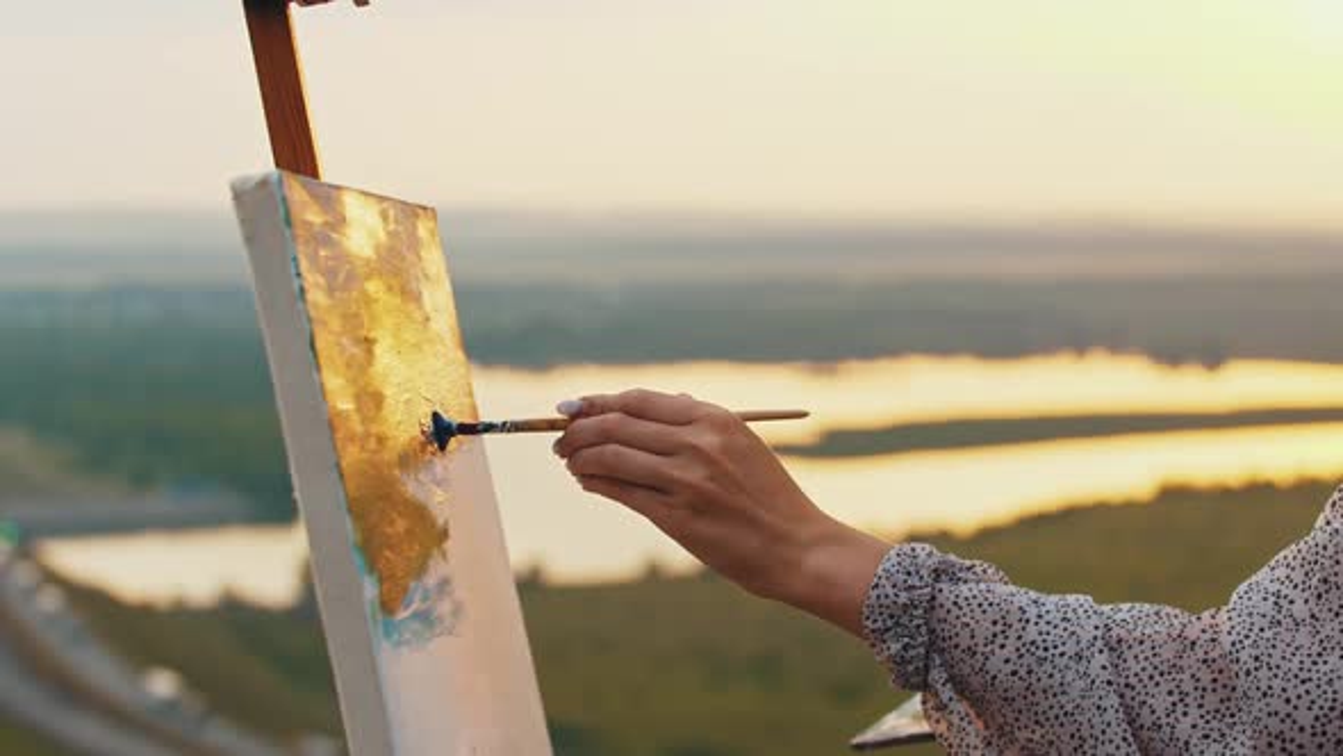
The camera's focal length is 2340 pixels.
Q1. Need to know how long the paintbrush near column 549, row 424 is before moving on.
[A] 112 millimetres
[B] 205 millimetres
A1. B

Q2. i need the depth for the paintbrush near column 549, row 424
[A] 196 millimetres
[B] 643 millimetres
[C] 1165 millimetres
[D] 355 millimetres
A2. C

